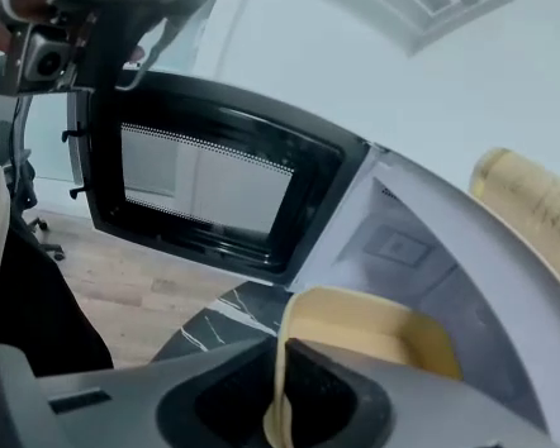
depth of the spot at (x=221, y=120)	17 cm.
depth at the spot at (x=345, y=187)	20 cm.
the spot at (x=364, y=232) to the spot at (x=221, y=120) dist	21 cm.
range to the spot at (x=364, y=232)	23 cm.
